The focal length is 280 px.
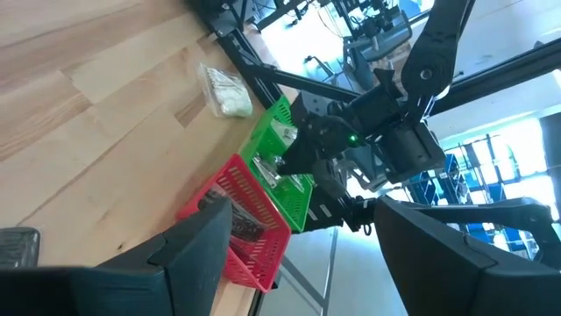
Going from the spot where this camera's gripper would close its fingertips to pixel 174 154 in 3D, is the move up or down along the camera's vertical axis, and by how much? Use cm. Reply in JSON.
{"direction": "up", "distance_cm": 2.7}

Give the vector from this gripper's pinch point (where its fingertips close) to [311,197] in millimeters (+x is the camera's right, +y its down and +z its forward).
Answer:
(62, 72, 592)

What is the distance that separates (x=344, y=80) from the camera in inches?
138.38

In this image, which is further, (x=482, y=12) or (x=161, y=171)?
(x=482, y=12)

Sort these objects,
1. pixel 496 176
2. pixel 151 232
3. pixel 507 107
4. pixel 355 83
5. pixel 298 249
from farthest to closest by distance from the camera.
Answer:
1. pixel 496 176
2. pixel 507 107
3. pixel 355 83
4. pixel 298 249
5. pixel 151 232

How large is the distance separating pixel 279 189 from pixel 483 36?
462.0 centimetres

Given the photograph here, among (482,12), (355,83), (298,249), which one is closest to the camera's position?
(298,249)

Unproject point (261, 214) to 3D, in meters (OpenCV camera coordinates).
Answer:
(-0.031, 0.081, 0.427)

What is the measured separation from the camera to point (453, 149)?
179.40 inches

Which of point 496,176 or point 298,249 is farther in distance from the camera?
point 496,176

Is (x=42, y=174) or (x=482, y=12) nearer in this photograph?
(x=42, y=174)

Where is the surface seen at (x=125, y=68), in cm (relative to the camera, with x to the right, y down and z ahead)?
(-19.7, -11.5, 35.4)

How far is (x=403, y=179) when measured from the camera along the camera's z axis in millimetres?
371

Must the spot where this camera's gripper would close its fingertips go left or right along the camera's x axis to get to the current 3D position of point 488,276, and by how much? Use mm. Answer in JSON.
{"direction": "right", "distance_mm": 31}

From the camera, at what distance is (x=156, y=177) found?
1.123 feet

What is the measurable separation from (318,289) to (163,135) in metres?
2.022

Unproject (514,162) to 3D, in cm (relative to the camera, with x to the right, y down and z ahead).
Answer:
(361.5, 3.1, 436.4)

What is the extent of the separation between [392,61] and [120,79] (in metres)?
4.068

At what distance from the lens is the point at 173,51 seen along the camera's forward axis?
434 millimetres

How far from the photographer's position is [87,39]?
32.4 centimetres

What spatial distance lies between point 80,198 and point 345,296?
8.203 ft

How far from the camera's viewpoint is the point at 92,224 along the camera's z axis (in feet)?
0.884

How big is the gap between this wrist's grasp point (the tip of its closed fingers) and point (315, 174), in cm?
26.5

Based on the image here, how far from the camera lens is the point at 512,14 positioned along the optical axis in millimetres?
3636

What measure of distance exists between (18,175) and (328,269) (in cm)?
231.8

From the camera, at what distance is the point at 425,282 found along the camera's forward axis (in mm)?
76

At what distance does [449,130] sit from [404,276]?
16.609 ft
